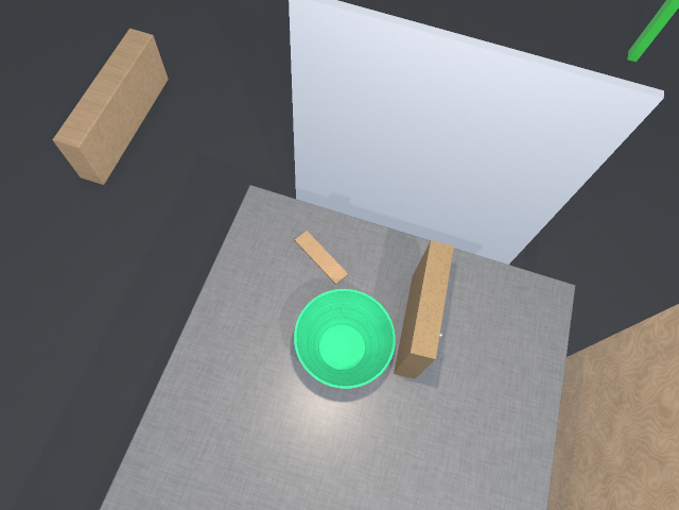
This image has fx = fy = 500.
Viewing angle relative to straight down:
24 degrees
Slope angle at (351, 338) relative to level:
0 degrees
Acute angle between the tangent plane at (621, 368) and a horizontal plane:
90 degrees
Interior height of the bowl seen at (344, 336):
3.1 inches
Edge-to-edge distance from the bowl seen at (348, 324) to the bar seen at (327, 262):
2.8 inches
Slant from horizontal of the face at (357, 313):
58 degrees
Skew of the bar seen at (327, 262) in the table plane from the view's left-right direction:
48 degrees
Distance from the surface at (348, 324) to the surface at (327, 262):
5.6 inches
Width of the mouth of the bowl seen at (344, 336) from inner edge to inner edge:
7.1 inches
